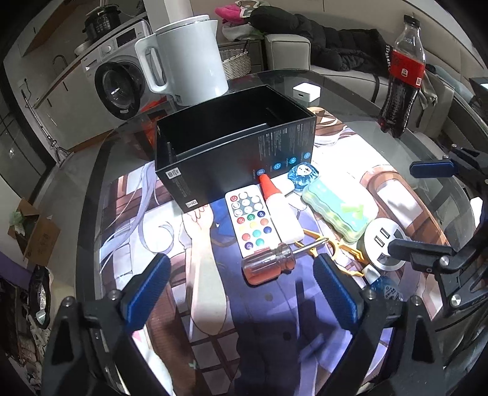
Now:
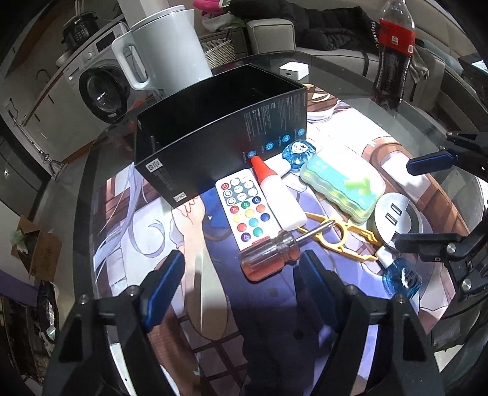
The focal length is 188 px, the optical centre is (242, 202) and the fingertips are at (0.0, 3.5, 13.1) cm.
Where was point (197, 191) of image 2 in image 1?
[208, 200]
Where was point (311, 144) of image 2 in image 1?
[315, 168]
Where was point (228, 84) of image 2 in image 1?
[244, 102]
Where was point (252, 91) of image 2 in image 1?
[265, 111]
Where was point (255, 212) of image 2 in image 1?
[259, 224]
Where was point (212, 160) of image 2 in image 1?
[225, 173]
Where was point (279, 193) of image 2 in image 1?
[281, 210]
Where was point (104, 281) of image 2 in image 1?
[109, 273]
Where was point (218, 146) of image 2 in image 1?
[231, 162]
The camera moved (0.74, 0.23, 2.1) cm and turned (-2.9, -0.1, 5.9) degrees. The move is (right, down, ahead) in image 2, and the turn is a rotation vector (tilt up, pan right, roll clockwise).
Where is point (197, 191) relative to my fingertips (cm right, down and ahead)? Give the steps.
Same point in image 1: (208, 200)
Lens distortion: small
Corrected for the turn = (208, 200) rotated by (2.9, 0.1, -5.9) degrees = (208, 194)
Parallax in x = 208 - 197 = 11 px
Pixels from centre = 208 - 242 = -34 px
Depth = (focal length * move right - pixels from centre * move ahead) / parallax = (188 * 0.74 - (-34) * 2.1) / 11 = (139.12 - (-71.4)) / 11 = 210.52 / 11 = 19.1 cm
Right of the camera = (x - centre x) * depth / focal length = (197 - 242) * 19.1 / 188 = -4.6 cm
Down from the camera = (y - centre y) * depth / focal length = (191 - 202) * 19.1 / 188 = -1.1 cm
From the fingertips = (right, down, depth) - fingertips = (-4.6, -1.1, 19.1) - (0.0, 3.5, 13.1) = (-4.6, -4.6, 6.0) cm
Between the fingers? no
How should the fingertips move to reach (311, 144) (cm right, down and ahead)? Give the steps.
Same point in image 1: (315, 168)
Lens distortion: small
Corrected for the turn = (315, 168) rotated by (2.9, 0.1, -5.9) degrees = (312, 151)
Parallax in y = 151 - 144 = 7 px, too small to triangulate
Depth by eye: about 18.8 cm
Right of the camera: about 7.5 cm
Down from the camera: about -6.3 cm
From the fingertips = (right, down, depth) - fingertips = (7.5, -6.3, 18.8) - (0.0, 3.5, 13.1) = (7.5, -9.8, 5.7) cm
Between the fingers? no
